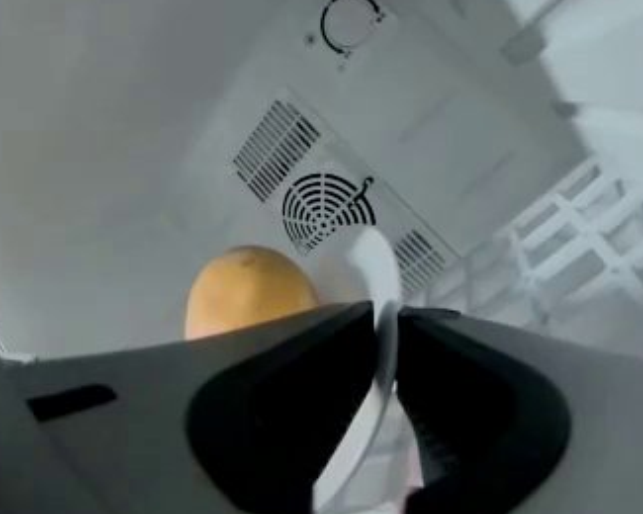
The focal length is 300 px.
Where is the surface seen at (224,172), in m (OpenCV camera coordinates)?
(-0.090, -0.072, 0.266)

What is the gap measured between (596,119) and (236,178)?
0.263 meters

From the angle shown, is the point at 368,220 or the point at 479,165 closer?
the point at 479,165

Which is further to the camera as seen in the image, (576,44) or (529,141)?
(529,141)

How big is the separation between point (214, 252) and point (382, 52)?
25.6cm

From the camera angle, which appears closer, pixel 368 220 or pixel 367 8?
pixel 367 8

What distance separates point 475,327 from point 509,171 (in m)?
0.134

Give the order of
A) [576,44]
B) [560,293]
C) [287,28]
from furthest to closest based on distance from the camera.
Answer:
[287,28], [560,293], [576,44]

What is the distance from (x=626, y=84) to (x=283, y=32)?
0.212 meters

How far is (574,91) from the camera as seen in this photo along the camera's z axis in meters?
0.078

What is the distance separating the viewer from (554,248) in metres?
0.117

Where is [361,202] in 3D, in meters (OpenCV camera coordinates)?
(0.028, -0.038, 0.213)

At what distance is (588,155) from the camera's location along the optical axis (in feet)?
0.400

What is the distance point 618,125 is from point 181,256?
368mm

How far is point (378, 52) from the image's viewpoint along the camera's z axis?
15.9cm

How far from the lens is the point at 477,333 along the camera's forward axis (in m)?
0.081

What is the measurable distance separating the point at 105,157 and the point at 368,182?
0.197 metres

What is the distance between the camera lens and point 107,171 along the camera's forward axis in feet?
0.688

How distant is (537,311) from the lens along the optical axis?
0.104m

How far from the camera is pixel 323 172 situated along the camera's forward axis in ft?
0.704

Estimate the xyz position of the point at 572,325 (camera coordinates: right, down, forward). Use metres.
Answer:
(0.083, 0.030, 0.085)

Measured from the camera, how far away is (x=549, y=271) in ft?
0.363

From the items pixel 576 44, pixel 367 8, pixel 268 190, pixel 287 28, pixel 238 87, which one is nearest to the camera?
pixel 576 44
